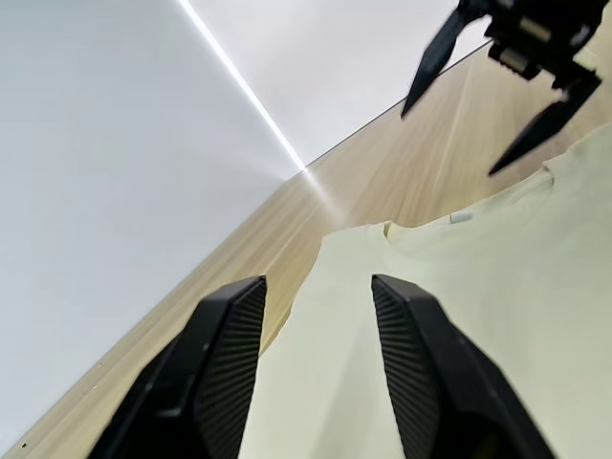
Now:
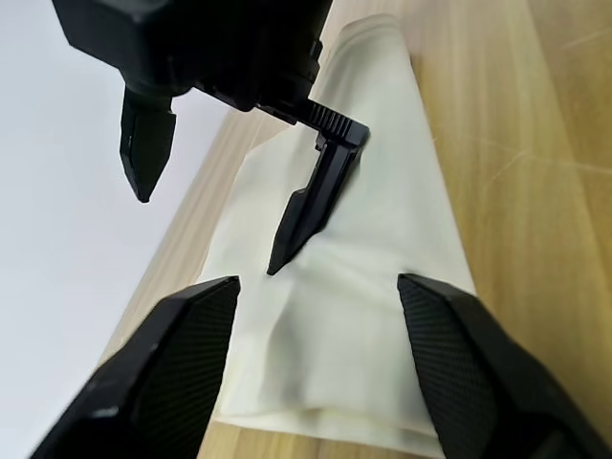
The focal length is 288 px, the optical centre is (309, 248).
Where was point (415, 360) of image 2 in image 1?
on the gripper
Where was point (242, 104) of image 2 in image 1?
moved
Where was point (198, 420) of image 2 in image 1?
on the gripper
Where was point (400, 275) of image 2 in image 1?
on the gripper
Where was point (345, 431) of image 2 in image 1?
out of view
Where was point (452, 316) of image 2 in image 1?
on the gripper
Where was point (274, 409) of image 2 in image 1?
out of view
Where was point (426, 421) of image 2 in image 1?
on the gripper
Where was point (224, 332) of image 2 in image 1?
on the gripper
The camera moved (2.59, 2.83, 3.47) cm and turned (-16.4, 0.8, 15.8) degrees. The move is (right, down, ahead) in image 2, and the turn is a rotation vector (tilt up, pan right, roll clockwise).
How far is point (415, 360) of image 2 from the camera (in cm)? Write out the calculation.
Same point in image 1: it moves with the camera, so can't triangulate
Estimated depth ≈ 8.9 cm
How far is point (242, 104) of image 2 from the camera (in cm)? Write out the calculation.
Same point in image 1: it moved, so can't triangulate
Estimated depth ≈ 13.3 cm
